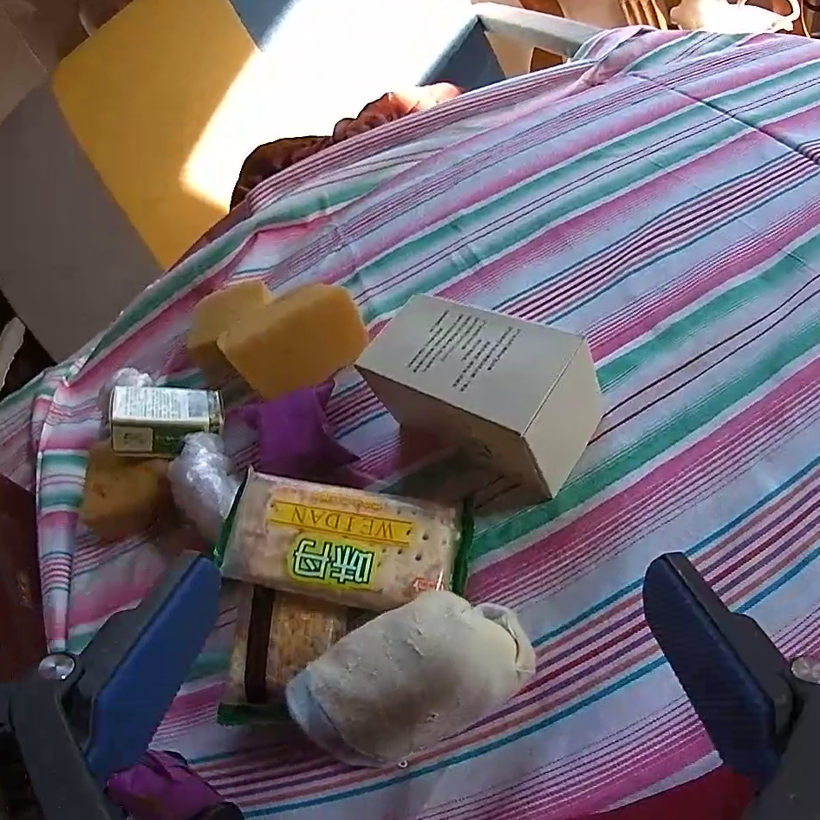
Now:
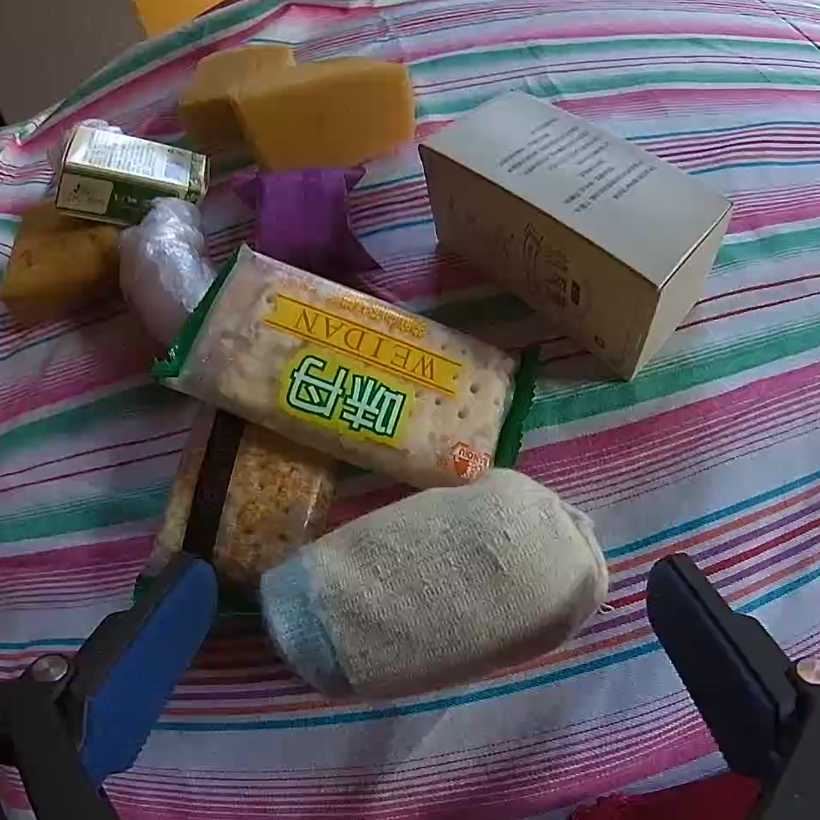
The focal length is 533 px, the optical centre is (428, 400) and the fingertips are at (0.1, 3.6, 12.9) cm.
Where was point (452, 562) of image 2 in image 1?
[388, 653]
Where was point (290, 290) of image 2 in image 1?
[285, 496]
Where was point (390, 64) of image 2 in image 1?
[337, 284]
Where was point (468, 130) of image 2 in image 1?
[388, 339]
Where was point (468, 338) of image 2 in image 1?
[417, 501]
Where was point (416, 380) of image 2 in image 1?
[380, 540]
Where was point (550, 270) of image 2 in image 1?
[467, 434]
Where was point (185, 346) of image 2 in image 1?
[222, 545]
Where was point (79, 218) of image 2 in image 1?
[133, 457]
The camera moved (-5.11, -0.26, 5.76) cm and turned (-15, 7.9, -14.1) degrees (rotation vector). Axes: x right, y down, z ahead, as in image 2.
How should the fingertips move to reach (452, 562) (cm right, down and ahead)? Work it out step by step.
In image 1: (388, 653)
Lens distortion: significant, but it mostly cancels in the depth
With the camera's turn undone = (388, 653) rotated by (15, -7.9, 14.1) degrees = (278, 478)
Parallax in x = 278 - 452 = -174 px
Pixels from centre = 278 - 428 = -150 px
Depth = (focal length × move right - pixels from centre × move ahead) / parallax = (533 × (-5.11) - (-150) × 5.76) / (-174) = (-2723.63 - (-864)) / (-174) = -1859.63 / (-174) = 10.7 cm
Right of the camera = (x - centre x) × depth / focal length = (452 - 428) × 10.7 / 533 = 0.5 cm
Down from the camera = (y - centre y) × depth / focal length = (562 - 400) × 10.7 / 533 = 3.3 cm
Offset = (right, down, depth) - fingertips = (0.5, 3.3, 10.7) - (0.1, 3.6, 12.9) = (0.4, -0.3, -2.2) cm
Between the fingers? yes
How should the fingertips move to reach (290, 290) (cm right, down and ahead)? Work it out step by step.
In image 1: (285, 496)
Lens distortion: small
With the camera's turn undone = (285, 496) rotated by (15, -7.9, 14.1) degrees = (201, 309)
Parallax in x = 201 - 290 = -89 px
Pixels from centre = 201 - 428 = -227 px
Depth = (focal length × move right - pixels from centre × move ahead) / parallax = (533 × (-5.11) - (-227) × 5.76) / (-89) = (-2723.63 - (-1307.52)) / (-89) = -1416.11 / (-89) = 15.9 cm
Right of the camera ≈ -4.3 cm
Down from the camera ≈ -3.4 cm
Offset = (right, down, depth) - fingertips = (-4.3, -3.4, 15.9) - (0.1, 3.6, 12.9) = (-4.4, -7.0, 3.0) cm
Between the fingers? no
